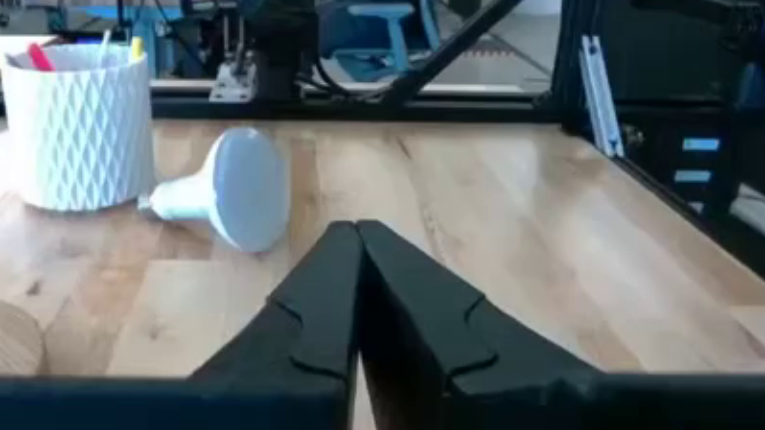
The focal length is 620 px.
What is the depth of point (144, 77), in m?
0.534
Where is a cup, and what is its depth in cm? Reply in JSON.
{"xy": [81, 104], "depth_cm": 48.7}
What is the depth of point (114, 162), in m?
0.514
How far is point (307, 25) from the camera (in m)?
0.729
